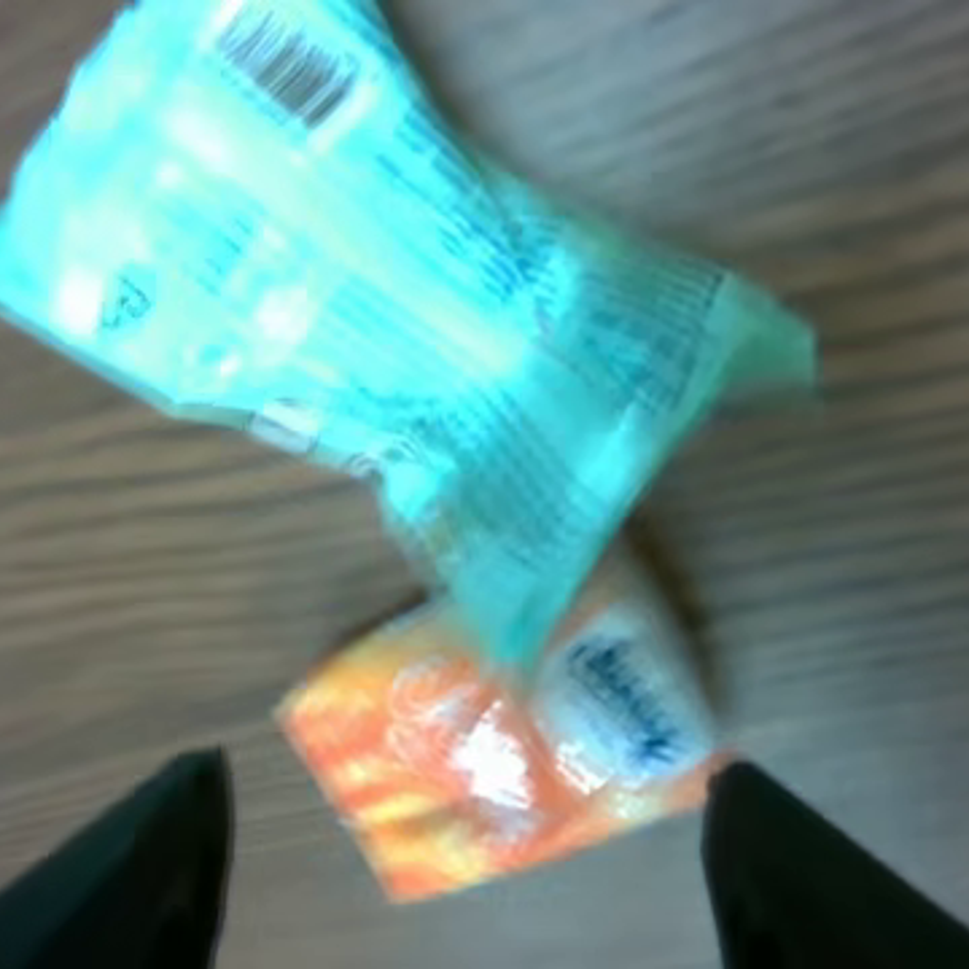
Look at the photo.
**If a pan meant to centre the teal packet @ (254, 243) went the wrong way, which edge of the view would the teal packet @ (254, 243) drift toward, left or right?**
left

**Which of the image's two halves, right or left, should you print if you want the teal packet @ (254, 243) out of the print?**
right

